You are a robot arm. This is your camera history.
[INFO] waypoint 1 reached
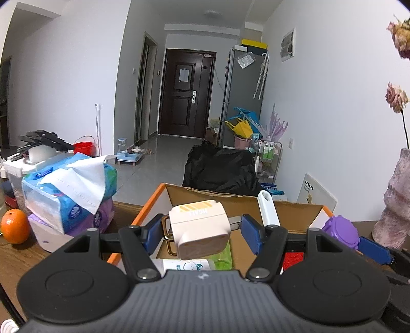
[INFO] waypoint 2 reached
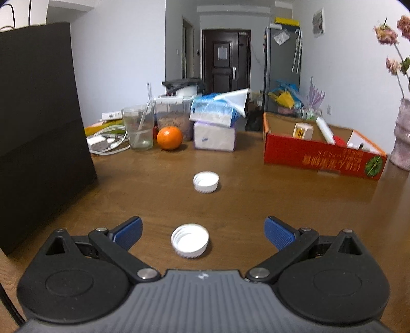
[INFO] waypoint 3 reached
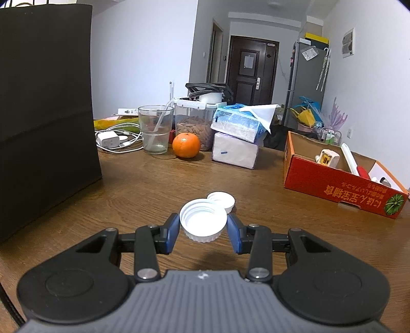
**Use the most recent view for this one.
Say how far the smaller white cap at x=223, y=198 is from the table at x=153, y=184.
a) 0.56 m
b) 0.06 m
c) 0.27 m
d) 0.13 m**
d

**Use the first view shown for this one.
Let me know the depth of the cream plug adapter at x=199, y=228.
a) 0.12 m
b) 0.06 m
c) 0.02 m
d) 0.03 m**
a

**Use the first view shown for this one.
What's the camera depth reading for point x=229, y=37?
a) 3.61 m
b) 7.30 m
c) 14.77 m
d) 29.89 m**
a

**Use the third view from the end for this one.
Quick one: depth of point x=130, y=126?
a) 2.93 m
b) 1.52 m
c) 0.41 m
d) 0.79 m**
a

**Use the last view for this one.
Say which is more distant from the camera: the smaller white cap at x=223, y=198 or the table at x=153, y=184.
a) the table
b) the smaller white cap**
a

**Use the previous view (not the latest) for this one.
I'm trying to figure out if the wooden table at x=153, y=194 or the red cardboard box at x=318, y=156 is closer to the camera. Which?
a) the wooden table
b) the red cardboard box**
a

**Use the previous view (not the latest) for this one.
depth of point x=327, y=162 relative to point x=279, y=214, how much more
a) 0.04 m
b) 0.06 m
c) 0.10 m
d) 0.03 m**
c

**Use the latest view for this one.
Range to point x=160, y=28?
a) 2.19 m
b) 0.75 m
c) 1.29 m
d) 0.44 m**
a

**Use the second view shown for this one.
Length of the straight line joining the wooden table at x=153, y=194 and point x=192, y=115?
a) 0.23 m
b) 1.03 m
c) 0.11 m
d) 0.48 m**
a

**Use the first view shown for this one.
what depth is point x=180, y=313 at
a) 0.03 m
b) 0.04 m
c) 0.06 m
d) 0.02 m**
b

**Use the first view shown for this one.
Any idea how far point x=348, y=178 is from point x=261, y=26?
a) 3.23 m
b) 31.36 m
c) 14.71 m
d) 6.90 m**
a

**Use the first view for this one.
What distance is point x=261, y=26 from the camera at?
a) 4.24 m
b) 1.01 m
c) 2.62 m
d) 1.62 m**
c

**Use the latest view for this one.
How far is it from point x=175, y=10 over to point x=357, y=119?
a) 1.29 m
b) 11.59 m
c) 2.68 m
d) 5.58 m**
c

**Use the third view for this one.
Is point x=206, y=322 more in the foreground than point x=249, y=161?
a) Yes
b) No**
a

